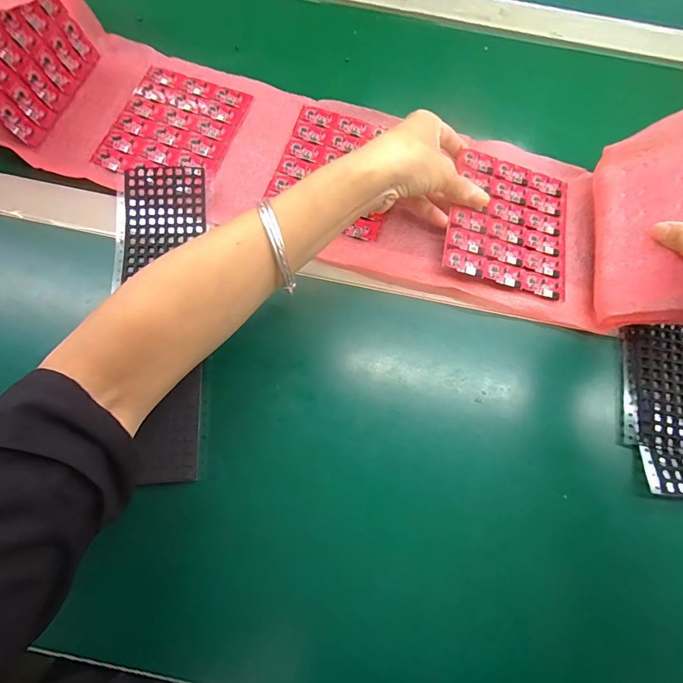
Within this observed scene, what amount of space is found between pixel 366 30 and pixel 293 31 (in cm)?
7.9

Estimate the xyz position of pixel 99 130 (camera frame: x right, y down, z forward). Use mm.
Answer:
(-234, -204, 371)

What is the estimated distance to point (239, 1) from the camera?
15.34 inches

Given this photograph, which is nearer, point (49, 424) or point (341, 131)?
point (49, 424)

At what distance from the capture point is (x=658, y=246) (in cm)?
29.9

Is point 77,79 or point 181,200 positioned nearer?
point 181,200

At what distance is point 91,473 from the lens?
194 mm

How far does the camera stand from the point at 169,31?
0.413m

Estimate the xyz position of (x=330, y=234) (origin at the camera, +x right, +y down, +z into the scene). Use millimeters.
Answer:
(-8, -77, 275)

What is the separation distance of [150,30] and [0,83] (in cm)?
17.0

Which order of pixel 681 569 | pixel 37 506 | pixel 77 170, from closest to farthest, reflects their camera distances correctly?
pixel 37 506, pixel 681 569, pixel 77 170

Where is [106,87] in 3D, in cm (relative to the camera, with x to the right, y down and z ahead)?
(-23.6, -25.5, 38.4)

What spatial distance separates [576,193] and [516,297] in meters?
0.143

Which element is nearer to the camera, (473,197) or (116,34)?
(473,197)

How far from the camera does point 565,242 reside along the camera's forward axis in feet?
1.177

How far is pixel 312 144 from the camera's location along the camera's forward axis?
377 millimetres

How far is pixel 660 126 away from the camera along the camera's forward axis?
31.9cm

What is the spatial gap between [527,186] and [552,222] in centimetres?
4.2

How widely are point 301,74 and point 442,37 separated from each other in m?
0.159

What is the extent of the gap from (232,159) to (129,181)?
0.310 ft

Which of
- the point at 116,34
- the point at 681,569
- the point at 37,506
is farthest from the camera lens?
the point at 116,34

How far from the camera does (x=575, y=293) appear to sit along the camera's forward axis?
339 millimetres

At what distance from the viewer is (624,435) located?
30.5 cm
